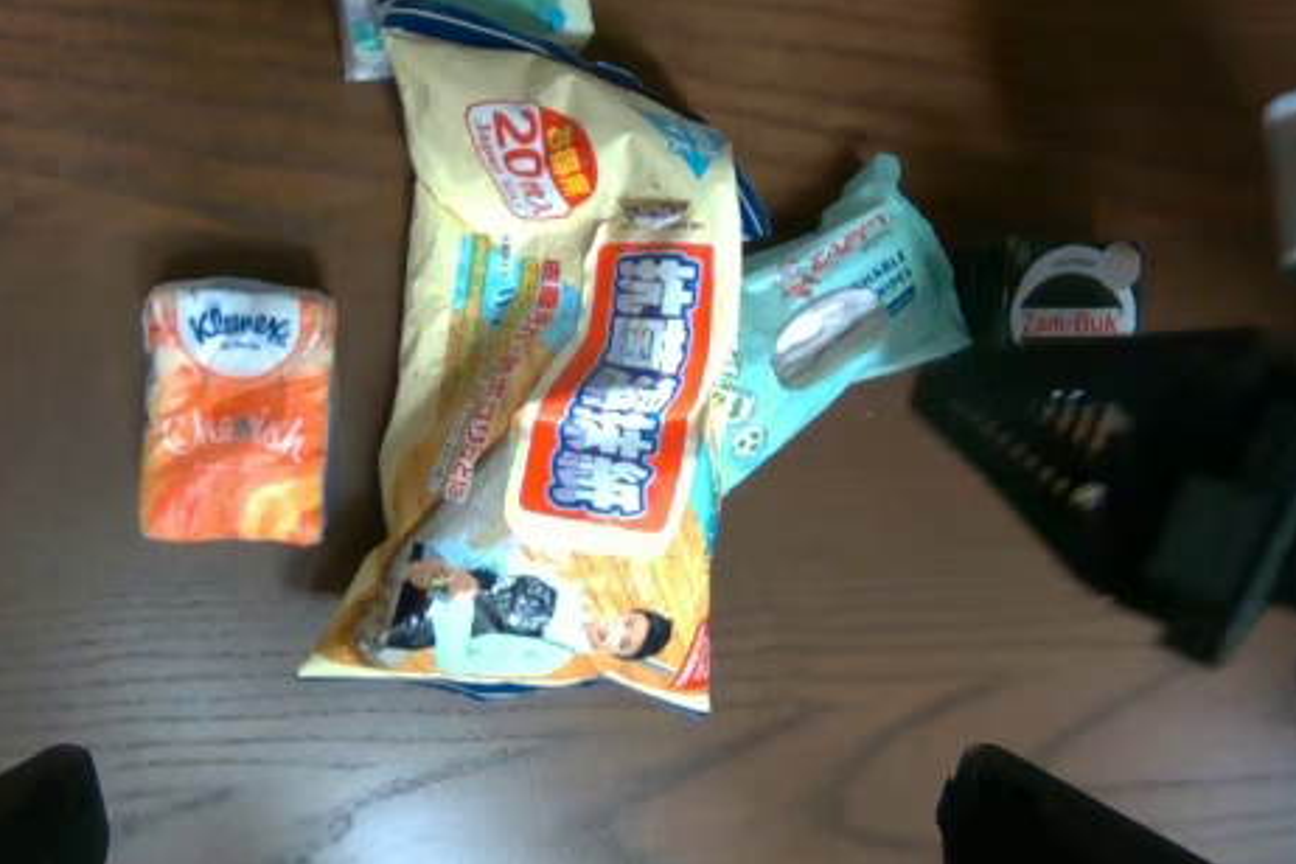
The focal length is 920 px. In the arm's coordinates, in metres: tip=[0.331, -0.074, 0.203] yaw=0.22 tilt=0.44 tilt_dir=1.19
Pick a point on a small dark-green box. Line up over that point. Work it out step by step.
Small dark-green box: pixel (1070, 293)
Spot straight below the gripper: (345, 518)
Error right in the image: about 0.257 m
Error up in the image: about 0.081 m
Image right, in the arm's axes = (cos(yaw), sin(yaw)) = (cos(0.22), sin(0.22)) = (0.976, 0.218)
Image up, in the arm's axes = (-sin(yaw), cos(yaw)) = (-0.218, 0.976)
Move = error right * image right + error up * image up = 0.257 * (0.976, 0.218) + 0.081 * (-0.218, 0.976) = (0.233, 0.135) m
Target = tip + move = (0.331, -0.074) + (0.233, 0.135) = (0.564, 0.061) m
Distance to move = sqrt(0.233^2 + 0.135^2) = 0.269 m
Lined up before the move (within 0.02 m)? 0.269 >= 0.02, so no
